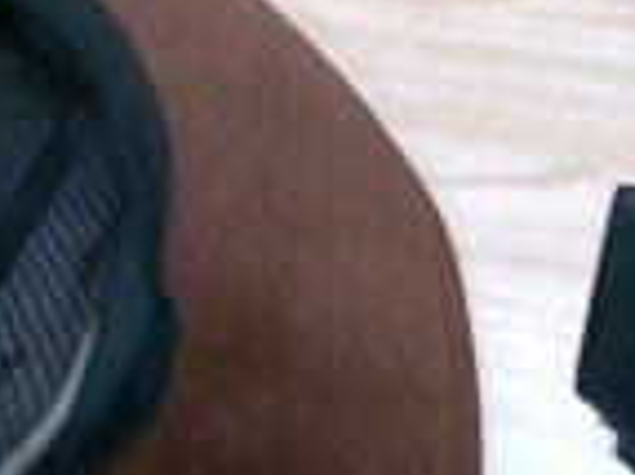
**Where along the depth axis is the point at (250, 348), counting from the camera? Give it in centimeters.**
About 20.7 cm.

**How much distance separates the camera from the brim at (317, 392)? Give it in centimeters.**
Estimated at 20.7 cm.

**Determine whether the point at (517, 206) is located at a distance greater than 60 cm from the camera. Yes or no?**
No

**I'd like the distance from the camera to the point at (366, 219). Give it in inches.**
I'd say 9.2 in.

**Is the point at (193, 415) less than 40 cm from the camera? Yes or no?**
Yes

